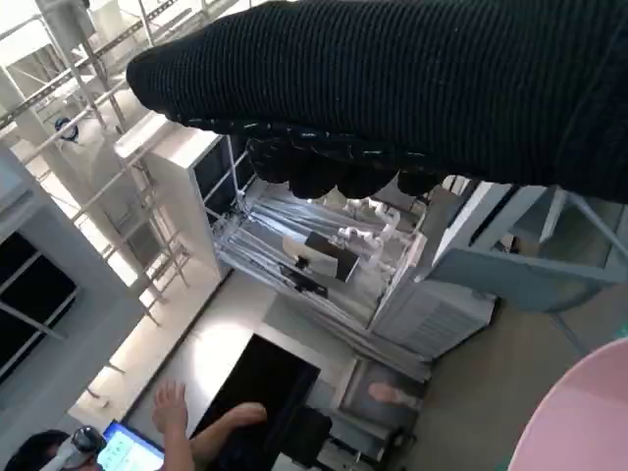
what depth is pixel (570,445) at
8.8 inches.
